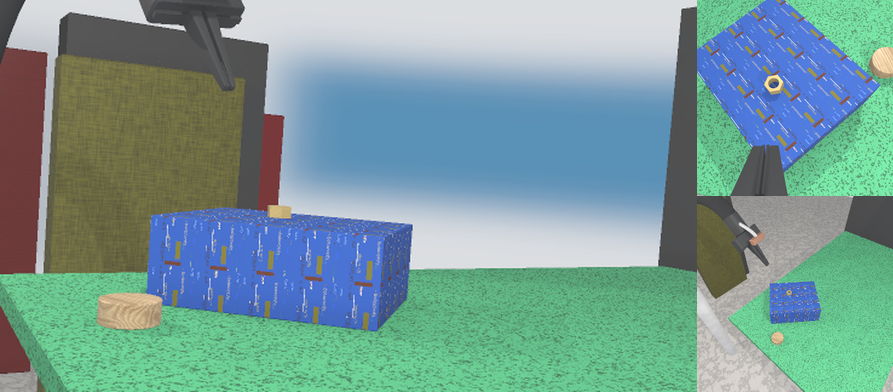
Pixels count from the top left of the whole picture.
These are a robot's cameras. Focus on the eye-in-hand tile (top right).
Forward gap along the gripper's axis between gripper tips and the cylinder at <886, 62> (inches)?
The cylinder at <886, 62> is 10.6in ahead.
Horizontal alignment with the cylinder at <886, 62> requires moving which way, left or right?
I'm going with right.
